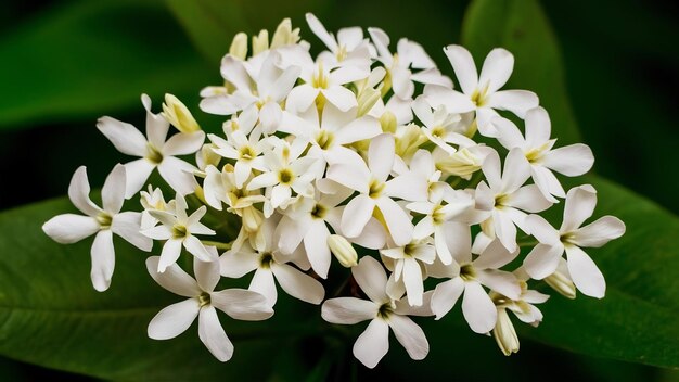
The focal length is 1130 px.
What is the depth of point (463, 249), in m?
0.24
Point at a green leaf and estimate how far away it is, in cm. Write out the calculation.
Pixel: (626, 291)
Opposite edges: (606, 356), (648, 200)
Apparent size = sqrt((648 - 606)^2 + (356 - 200)^2) = 162 px
Real size ≈ 4.1 cm
Distance from the camera = focal length * real size / apparent size = 1130 * 4.1 / 162 = 28.6 cm
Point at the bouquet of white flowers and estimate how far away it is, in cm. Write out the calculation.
Pixel: (350, 192)
Opposite edges: (73, 188), (624, 227)
Apparent size = sqrt((624 - 73)^2 + (227 - 188)^2) = 552 px
Real size ≈ 11.9 cm
Distance from the camera = focal length * real size / apparent size = 1130 * 11.9 / 552 = 24.4 cm
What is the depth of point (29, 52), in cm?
35.3
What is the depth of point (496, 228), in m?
0.24
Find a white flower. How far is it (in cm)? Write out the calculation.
Pixel: (99, 223)
Opposite edges: (84, 166), (107, 288)
Apparent size = sqrt((107 - 84)^2 + (288 - 166)^2) = 124 px
Real size ≈ 2.7 cm
Distance from the camera = focal length * real size / apparent size = 1130 * 2.7 / 124 = 24.6 cm
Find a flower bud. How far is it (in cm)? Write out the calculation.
Pixel: (505, 333)
Opposite edges: (500, 308), (510, 354)
Apparent size = sqrt((510 - 500)^2 + (354 - 308)^2) = 47 px
Real size ≈ 1.0 cm
Distance from the camera = focal length * real size / apparent size = 1130 * 1.0 / 47 = 24.0 cm
